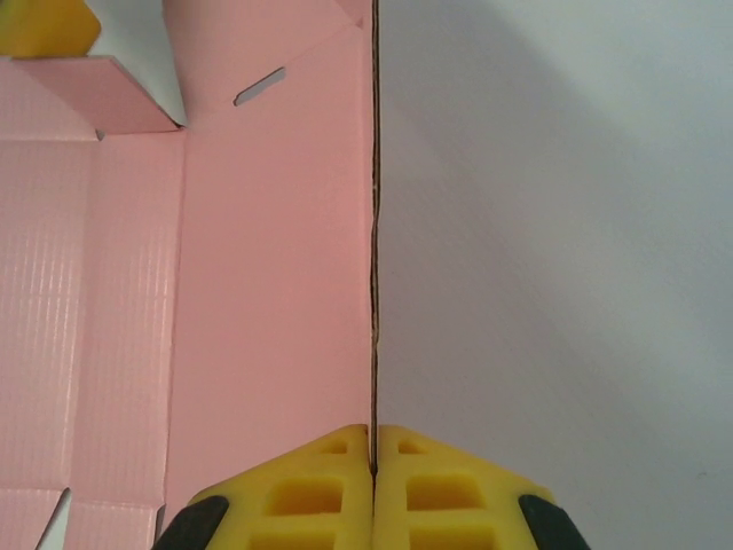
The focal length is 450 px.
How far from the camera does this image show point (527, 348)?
0.582 feet

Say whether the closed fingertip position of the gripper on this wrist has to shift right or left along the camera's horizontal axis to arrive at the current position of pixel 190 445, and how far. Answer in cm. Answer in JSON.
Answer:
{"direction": "left", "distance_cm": 6.5}

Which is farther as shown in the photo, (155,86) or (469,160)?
(469,160)

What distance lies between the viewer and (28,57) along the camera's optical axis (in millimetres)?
142

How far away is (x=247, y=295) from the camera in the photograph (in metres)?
0.167

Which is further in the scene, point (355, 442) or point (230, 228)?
point (230, 228)

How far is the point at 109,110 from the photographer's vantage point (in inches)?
6.80

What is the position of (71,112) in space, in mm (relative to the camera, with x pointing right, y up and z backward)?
(-123, 67, -183)

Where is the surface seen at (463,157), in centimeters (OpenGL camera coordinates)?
(4.3, 5.3, -20.3)

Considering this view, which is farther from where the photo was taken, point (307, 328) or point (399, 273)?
point (399, 273)

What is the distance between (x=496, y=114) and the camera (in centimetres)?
20.9

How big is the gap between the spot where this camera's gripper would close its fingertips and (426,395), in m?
0.085

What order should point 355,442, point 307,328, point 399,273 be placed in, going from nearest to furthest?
point 355,442, point 307,328, point 399,273

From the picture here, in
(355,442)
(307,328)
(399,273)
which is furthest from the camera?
(399,273)

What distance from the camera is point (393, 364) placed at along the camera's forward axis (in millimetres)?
179

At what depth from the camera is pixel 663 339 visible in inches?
6.89

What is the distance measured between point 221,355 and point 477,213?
12.0 centimetres

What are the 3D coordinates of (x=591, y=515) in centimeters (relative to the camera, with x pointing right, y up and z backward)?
(8.0, -8.7, -15.9)

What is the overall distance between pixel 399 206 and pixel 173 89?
0.103 meters

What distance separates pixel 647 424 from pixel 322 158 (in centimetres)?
15.8

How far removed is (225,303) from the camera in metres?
0.168

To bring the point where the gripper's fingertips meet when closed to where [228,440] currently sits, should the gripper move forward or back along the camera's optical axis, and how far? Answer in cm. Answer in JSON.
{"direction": "forward", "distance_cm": 6.6}

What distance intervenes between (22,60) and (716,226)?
10.48 inches

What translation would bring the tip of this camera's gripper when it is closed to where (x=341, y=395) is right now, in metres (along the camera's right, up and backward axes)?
(-0.010, -0.006, -0.061)

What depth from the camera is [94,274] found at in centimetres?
17.6

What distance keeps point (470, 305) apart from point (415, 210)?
0.048 m

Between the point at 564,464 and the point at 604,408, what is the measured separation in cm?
2.6
